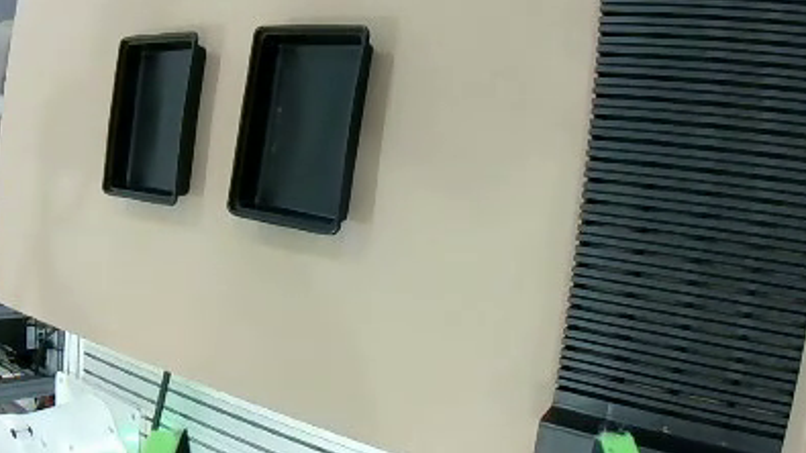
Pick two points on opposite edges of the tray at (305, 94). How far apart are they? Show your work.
Real span ≈ 19.2 cm
Opposite edges: (285, 226), (315, 26)
Span in the image = √((315 − 285)² + (226 − 26)²) = 202 px
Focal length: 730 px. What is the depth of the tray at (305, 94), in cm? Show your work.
Distance = focal length × real span / span in the image = 730 × 19.2 / 202 = 69.4 cm
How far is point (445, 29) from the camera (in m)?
0.61
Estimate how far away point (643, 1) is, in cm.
49.6
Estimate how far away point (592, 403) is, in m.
0.52
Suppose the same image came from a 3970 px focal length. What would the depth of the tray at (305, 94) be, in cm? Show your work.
Distance = focal length × real span / span in the image = 3970 × 19.2 / 202 = 377.3 cm
